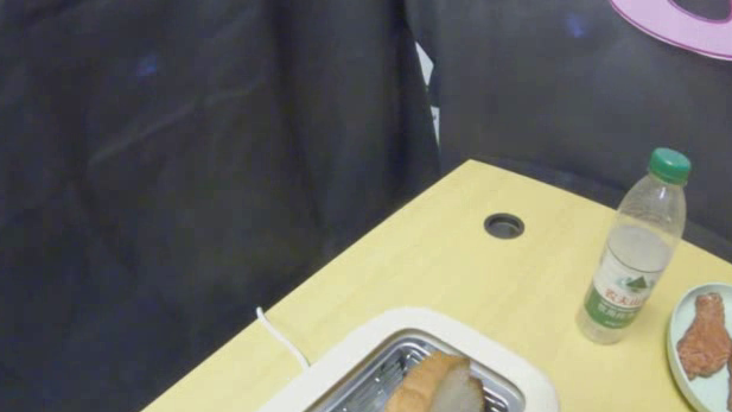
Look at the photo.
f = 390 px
What distance is there between point column 230, row 214 and the green cap located at column 669, row 166?
Estimated: 56.1 centimetres.
When you look at this picture and think about how far things are from the camera, which would you say is nearer, the green cap located at column 669, row 166 or the white toaster located at column 527, row 406?
The white toaster is closer.
What's the camera depth reading for point column 101, row 327?
Point column 101, row 327 sits about 47.0 centimetres away.
Which has the larger distance to the camera, point column 447, row 1 or the pale wooden table located at column 562, row 287?
Point column 447, row 1 lies farther out.
Is point column 323, row 362 in excess of 31 centimetres from the lens? Return a boolean.
False
depth of point column 230, row 214
Depth: 58.3 centimetres.
